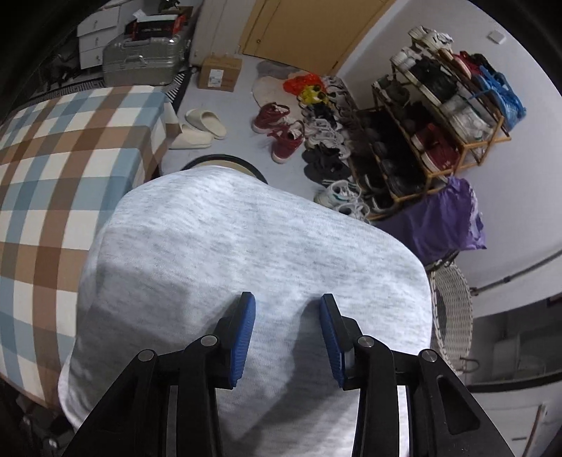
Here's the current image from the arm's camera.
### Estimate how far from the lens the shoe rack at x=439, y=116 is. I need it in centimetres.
About 61.4 centimetres.

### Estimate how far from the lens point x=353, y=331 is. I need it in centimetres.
About 9.0 centimetres.

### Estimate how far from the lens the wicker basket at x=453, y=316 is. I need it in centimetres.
About 67.9 centimetres.

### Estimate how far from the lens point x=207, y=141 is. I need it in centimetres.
About 87.9 centimetres.

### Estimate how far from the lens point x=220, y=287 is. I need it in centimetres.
About 11.9 centimetres.

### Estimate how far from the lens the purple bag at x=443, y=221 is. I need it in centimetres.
About 62.8 centimetres.

